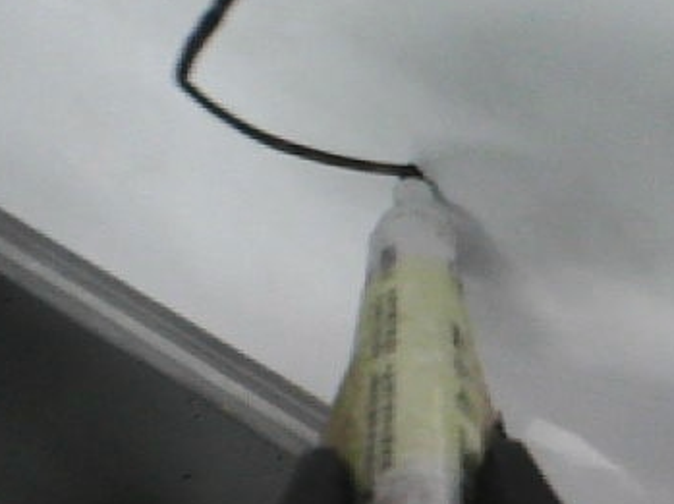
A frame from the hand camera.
Relative to the camera, pixel (232, 360) is deeper than pixel (273, 196) by 0.04 meters.
A string stretched from pixel (562, 70) to pixel (122, 329) would measure 0.15 meters.
The real-world distance between pixel (232, 360) and pixel (273, 196) is approximately 0.06 meters.
